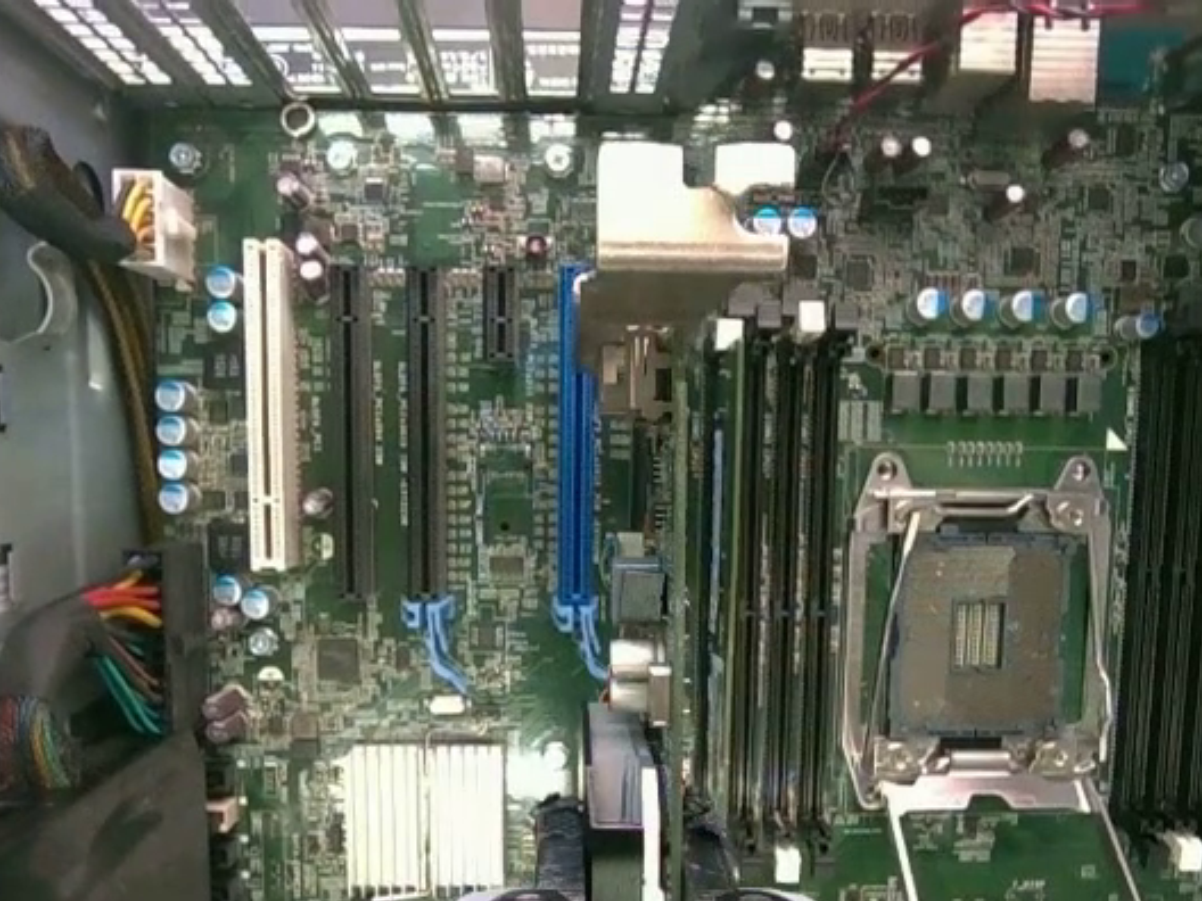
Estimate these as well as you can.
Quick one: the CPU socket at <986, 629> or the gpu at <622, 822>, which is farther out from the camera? CPU socket
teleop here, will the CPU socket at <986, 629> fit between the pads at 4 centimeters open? No
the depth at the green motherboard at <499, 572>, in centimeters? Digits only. 25.1
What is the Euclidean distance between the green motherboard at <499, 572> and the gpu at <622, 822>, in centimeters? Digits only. 12.8
